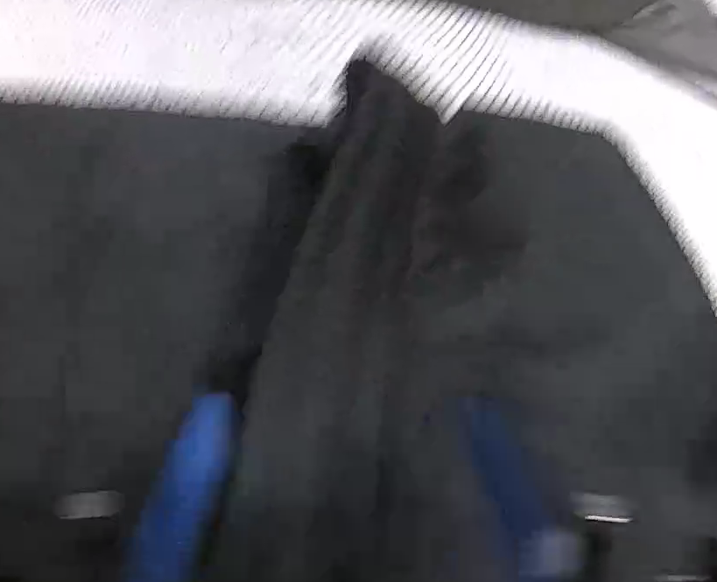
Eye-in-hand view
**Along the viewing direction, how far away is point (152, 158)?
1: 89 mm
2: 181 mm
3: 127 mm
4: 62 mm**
2

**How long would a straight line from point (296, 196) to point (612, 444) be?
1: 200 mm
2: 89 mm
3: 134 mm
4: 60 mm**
3

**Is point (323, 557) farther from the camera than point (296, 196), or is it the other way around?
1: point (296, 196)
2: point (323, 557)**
1

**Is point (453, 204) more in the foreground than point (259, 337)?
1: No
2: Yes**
1

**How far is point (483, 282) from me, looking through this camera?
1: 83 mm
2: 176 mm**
2

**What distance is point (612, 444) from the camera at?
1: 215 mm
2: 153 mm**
2

